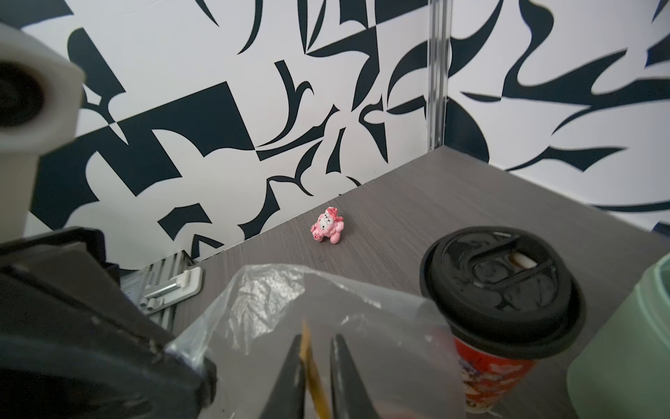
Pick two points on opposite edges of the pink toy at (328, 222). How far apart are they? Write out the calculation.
Real size ~ 6.4 cm
Endpoints: (322, 239), (334, 207)
Size in pixels = sqrt((334 - 322)**2 + (239 - 207)**2) = 34 px
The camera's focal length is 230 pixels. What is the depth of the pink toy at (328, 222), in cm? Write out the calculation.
Distance = focal length * real size / size in pixels = 230 * 6.4 / 34 = 43.3 cm
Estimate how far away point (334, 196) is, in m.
0.665
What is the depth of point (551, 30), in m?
0.366
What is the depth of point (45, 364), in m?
0.068
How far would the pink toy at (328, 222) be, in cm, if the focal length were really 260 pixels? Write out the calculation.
Distance = focal length * real size / size in pixels = 260 * 6.4 / 34 = 48.9 cm
